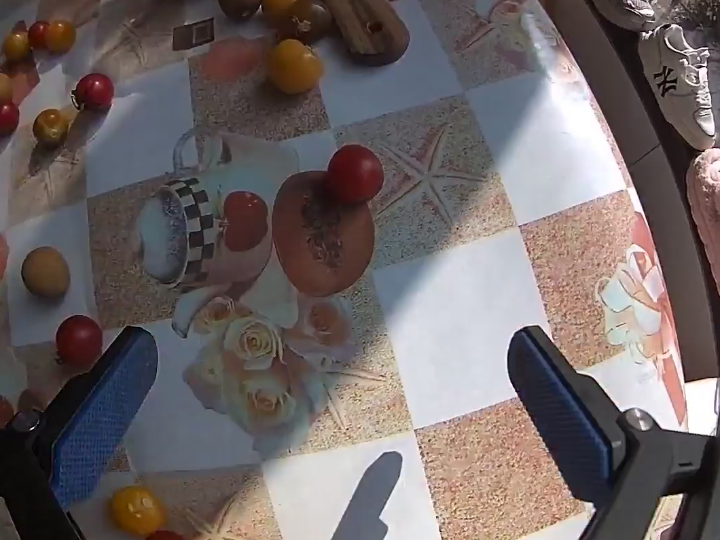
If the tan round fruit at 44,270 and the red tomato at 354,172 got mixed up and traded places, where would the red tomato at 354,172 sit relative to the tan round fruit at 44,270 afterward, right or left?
Left
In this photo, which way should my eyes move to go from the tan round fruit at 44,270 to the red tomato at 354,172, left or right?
Right
